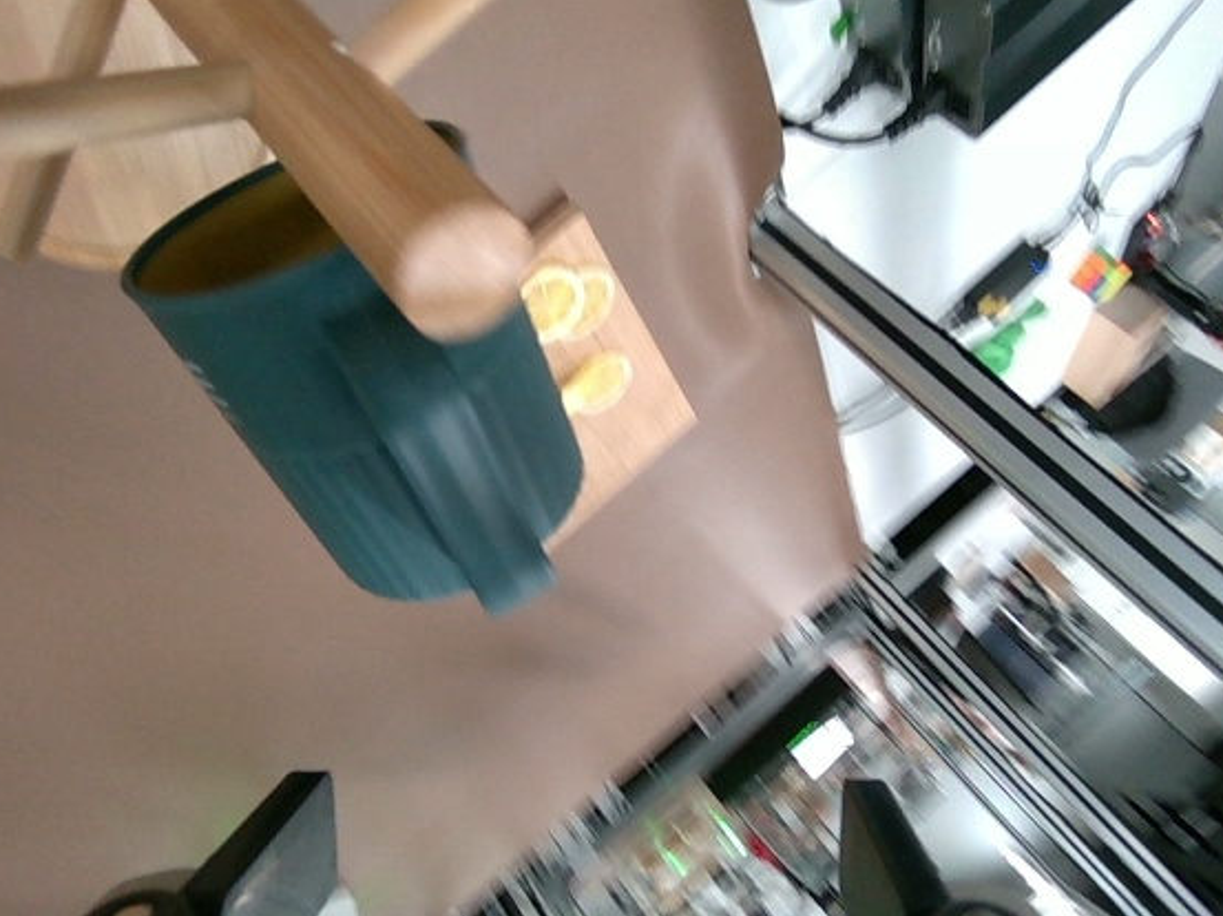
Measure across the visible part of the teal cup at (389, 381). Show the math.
Physical size ≈ 10.0 cm
Edges: (234, 182), (548, 585)
Apparent size = √((548 − 234)² + (585 − 182)²) = 511 px
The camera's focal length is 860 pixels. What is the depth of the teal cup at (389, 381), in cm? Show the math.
Depth = focal length × physical size / apparent size = 860 × 10.0 / 511 = 16.8 cm
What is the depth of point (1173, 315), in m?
1.501
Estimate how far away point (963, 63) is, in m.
0.552
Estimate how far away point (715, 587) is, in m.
1.305
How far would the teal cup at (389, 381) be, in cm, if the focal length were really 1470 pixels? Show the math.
Depth = focal length × physical size / apparent size = 1470 × 10.0 / 511 = 28.8 cm
